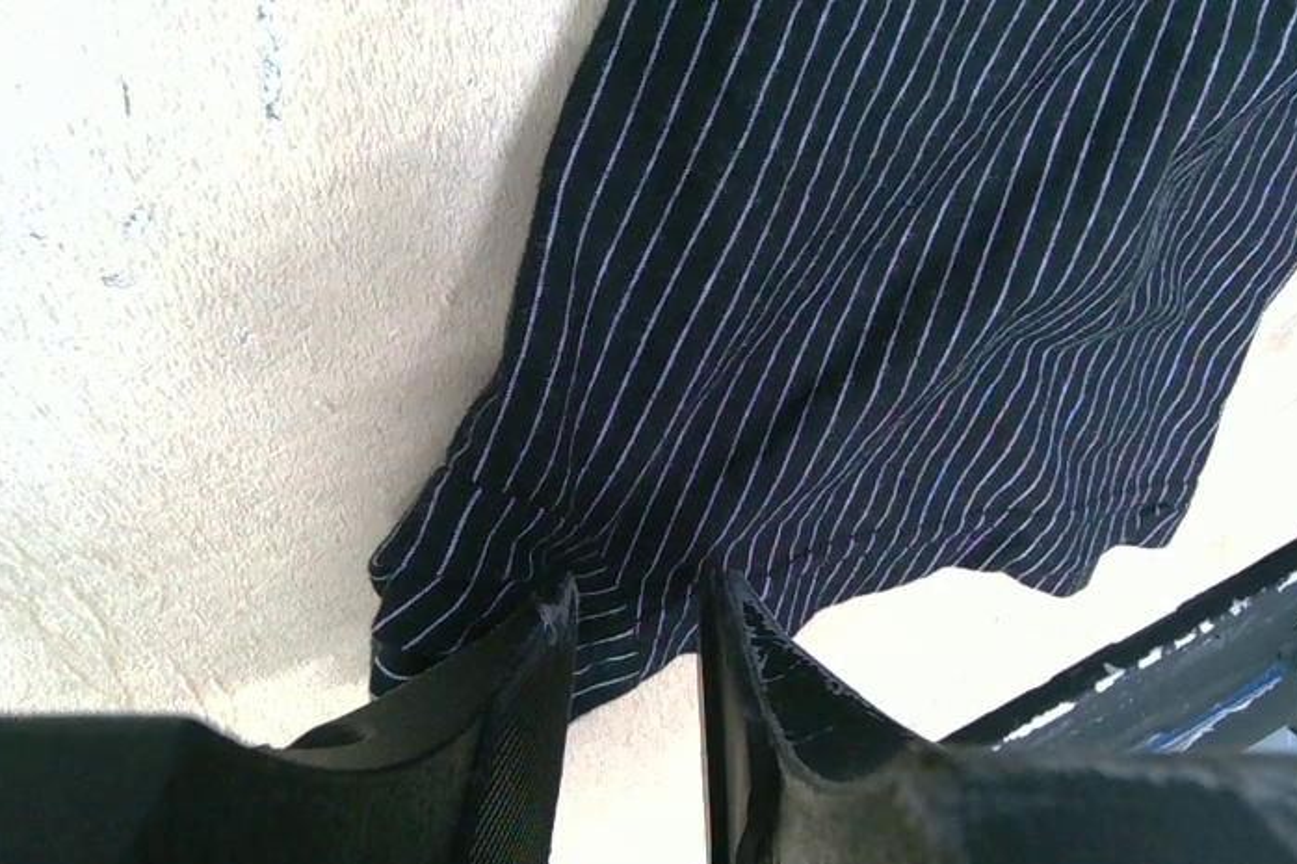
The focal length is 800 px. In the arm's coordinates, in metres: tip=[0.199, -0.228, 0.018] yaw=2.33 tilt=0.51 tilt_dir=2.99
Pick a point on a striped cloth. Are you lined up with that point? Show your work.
Striped cloth: pixel (928, 223)
Going straight down, the gripper lands at: (642, 569)
Error right in the image ≈ 0.053 m
Error up in the image ≈ 0.062 m
Image right, in the arm's axes = (cos(yaw), sin(yaw)) = (cos(2.33), sin(2.33)) = (-0.688, 0.725)
Image up, in the arm's axes = (-sin(yaw), cos(yaw)) = (-0.725, -0.688)
Move = error right × image right + error up × image up = 0.053 × (-0.688, 0.725) + 0.062 × (-0.725, -0.688) = (-0.081, -0.004) m
Target = tip + move = (0.199, -0.228) + (-0.081, -0.004) = (0.118, -0.232) m
Length of the move = √((-0.081)² + (-0.004)²) = 0.081 m
Lined up (within 0.02 m)? 0.081 ≥ 0.02, so no
